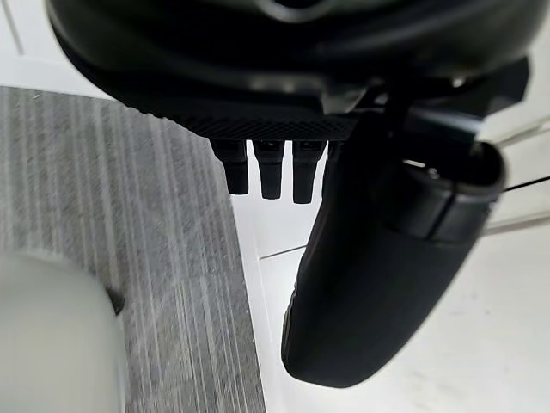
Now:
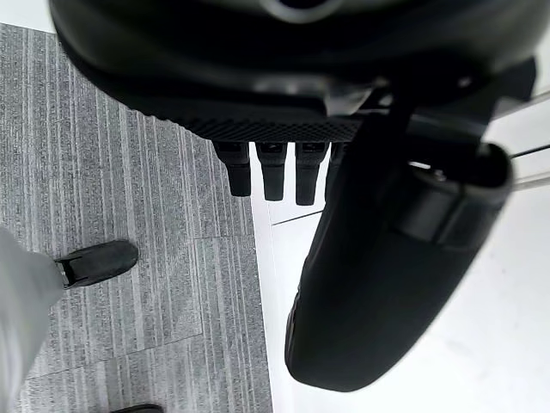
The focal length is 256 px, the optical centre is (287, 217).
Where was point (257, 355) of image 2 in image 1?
[253, 396]
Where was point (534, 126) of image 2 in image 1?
hidden
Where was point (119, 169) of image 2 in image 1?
[99, 215]
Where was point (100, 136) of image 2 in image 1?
[79, 184]
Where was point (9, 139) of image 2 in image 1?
out of view
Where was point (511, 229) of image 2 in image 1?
[484, 270]
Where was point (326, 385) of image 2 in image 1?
on the gripper
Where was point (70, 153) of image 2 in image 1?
[49, 204]
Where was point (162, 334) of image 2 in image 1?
[150, 383]
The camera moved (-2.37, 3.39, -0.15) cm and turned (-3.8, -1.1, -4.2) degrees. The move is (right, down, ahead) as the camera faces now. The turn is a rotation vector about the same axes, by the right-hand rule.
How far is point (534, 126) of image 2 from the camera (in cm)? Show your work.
Same point in image 1: hidden, so can't triangulate
Estimated depth: about 20.8 cm
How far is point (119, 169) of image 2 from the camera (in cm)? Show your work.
Same point in image 1: (99, 215)
Lens distortion: small
Corrected for the turn = (99, 215) rotated by (3.8, 1.1, 4.2) degrees = (107, 185)
Disparity in y = 185 - 169 = 16 px
Pixels from centre = 185 - 217 = -32 px
Depth = (focal length * move down - pixels from centre * move ahead) / disparity = (256 * 3.39 - (-32) * (-0.15)) / 16 = (867.84 - 4.8) / 16 = 863.04 / 16 = 53.9 cm
